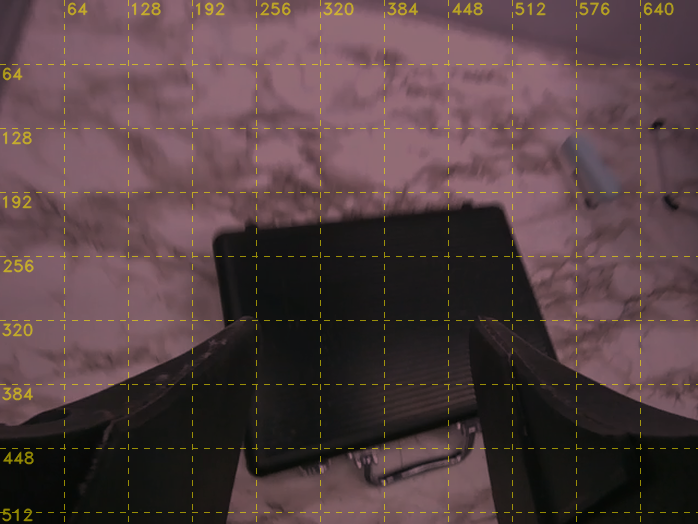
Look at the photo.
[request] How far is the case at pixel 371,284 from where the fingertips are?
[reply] 11.0 inches.
